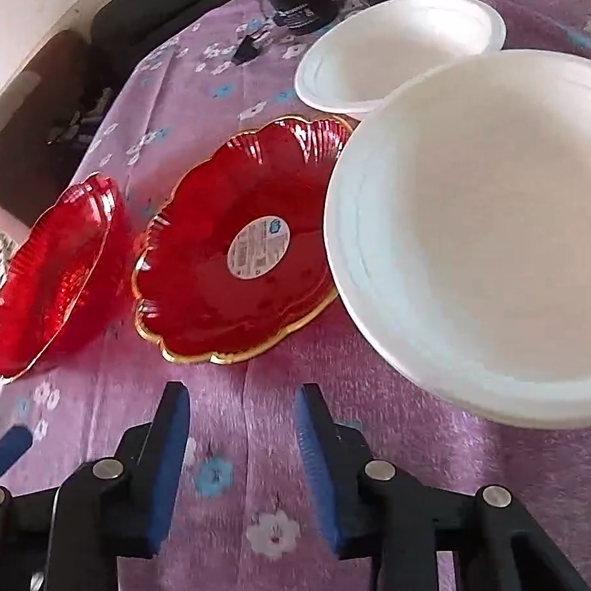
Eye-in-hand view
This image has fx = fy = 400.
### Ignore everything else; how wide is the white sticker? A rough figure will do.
Roughly 45 mm

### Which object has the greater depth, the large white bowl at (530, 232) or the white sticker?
The white sticker

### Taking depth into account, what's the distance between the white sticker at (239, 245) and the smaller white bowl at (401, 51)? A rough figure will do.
Roughly 181 mm

